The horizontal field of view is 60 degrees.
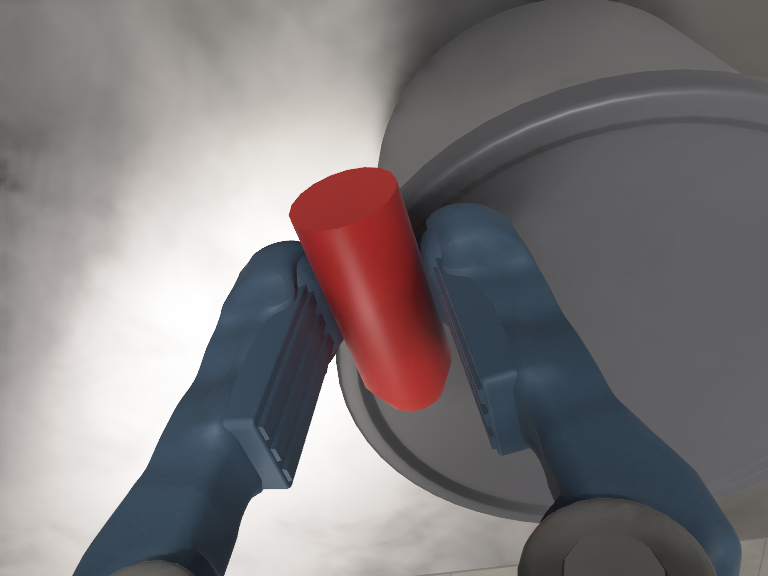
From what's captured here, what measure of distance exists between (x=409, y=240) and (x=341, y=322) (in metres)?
0.019

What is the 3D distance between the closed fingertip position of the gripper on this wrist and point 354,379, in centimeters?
3.8

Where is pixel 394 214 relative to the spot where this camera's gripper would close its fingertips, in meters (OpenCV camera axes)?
(0.002, -0.009, -0.022)

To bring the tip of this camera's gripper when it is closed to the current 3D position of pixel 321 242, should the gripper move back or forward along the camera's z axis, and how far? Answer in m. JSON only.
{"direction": "back", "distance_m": 0.023}

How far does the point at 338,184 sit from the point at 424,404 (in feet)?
0.146

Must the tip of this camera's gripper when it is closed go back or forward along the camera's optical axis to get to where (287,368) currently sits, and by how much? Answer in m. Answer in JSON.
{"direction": "back", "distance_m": 0.022}

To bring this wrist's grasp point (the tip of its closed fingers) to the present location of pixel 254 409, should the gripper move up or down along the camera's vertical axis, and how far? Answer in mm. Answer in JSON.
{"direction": "down", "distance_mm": 19}

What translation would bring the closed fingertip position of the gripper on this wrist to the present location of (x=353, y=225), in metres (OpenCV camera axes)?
(-0.004, -0.007, -0.026)

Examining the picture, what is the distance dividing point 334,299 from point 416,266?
1.5 cm

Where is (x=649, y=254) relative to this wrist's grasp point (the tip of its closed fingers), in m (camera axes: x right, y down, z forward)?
(0.054, -0.004, 0.009)

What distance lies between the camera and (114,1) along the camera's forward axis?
0.188 metres

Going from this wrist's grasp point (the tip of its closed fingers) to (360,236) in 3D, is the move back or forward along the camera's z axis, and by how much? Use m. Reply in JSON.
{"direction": "back", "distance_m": 0.024}

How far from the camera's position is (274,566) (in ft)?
1.223

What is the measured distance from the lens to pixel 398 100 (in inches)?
8.06

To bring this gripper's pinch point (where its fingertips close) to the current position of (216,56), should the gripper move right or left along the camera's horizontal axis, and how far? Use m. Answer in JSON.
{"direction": "left", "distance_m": 0.049}

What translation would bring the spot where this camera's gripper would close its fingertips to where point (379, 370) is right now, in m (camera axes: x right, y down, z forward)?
(0.000, 0.017, -0.007)

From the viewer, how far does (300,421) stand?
0.341 feet

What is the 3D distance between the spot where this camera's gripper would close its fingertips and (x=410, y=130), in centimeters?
5.8

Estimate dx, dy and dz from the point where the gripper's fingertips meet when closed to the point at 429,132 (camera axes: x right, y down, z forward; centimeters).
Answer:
(1.1, -3.3, 2.9)

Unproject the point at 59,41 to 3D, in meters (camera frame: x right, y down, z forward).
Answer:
(-0.096, -0.073, 0.195)
